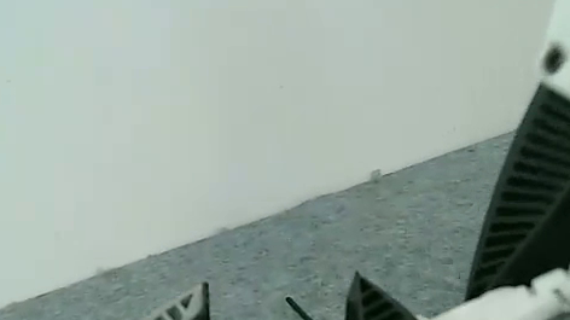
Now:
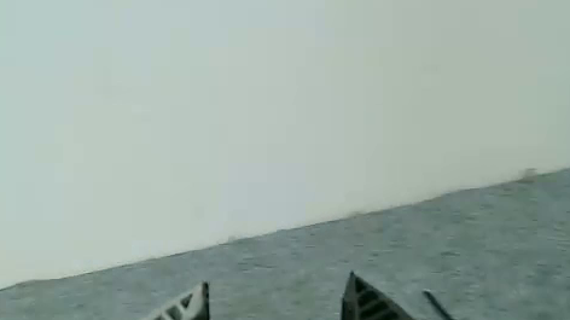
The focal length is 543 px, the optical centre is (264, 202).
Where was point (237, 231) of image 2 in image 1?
[104, 262]
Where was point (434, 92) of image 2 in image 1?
[281, 108]
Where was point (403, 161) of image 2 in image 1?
[262, 175]
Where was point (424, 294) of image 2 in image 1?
[287, 300]
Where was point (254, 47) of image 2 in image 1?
[98, 78]
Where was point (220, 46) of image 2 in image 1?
[62, 79]
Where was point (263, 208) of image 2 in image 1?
[129, 236]
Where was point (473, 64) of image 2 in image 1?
[314, 80]
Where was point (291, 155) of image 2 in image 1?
[151, 180]
